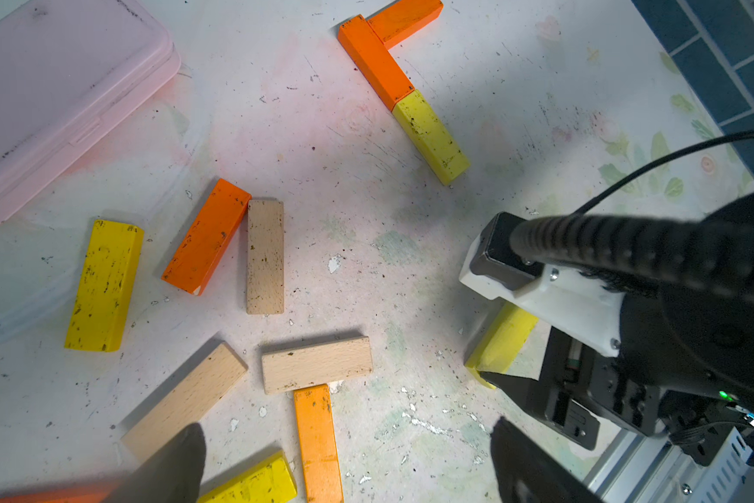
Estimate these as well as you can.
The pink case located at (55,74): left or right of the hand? left
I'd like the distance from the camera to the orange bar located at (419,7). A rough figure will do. 300 mm
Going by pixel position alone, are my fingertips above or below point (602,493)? above
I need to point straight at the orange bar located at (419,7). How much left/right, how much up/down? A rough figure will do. right by 73 mm and up by 170 mm
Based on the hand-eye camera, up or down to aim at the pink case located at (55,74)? up
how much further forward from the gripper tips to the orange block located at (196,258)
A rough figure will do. 142 mm
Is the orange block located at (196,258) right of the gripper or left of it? left
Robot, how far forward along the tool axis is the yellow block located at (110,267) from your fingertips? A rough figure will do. 128 mm
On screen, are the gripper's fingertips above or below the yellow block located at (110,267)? below
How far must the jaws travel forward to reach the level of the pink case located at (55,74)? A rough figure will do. 181 mm
